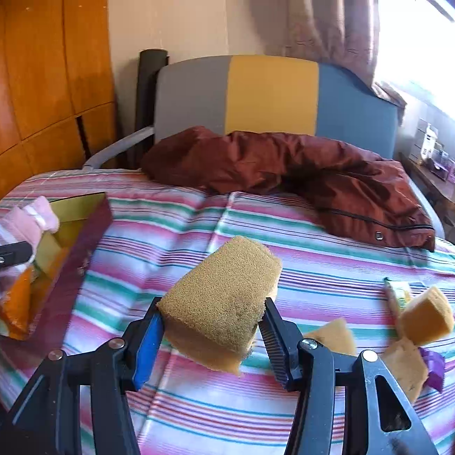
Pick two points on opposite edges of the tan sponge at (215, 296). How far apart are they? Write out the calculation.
Actual size ≈ 4.6 cm
Endpoints: (179, 280), (261, 318)
Apparent size = √((261 − 179)² + (318 − 280)²) = 90 px
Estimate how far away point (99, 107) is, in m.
1.032
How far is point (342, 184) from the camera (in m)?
0.309
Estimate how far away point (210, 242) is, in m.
0.296
